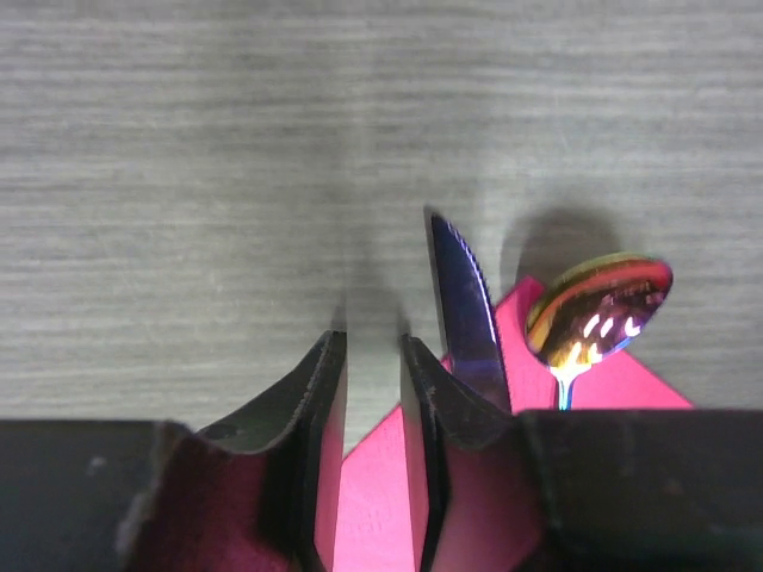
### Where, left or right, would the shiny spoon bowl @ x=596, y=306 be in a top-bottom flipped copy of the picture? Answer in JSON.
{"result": "right"}

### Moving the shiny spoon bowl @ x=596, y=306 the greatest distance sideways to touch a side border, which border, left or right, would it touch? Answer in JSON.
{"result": "left"}

